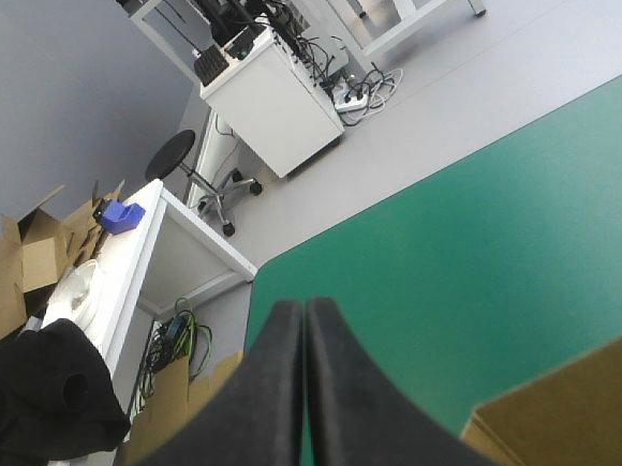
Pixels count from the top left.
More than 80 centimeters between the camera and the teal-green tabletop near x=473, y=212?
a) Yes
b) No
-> b
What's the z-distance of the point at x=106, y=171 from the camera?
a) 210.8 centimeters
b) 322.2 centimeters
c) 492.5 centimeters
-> b
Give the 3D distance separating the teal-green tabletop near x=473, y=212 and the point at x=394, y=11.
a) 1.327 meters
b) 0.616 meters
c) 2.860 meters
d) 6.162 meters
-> c
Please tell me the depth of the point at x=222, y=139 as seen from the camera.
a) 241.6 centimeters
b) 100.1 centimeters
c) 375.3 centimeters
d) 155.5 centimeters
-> c
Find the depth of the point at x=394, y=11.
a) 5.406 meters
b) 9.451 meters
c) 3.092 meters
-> c
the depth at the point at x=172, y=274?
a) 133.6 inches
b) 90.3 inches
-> b
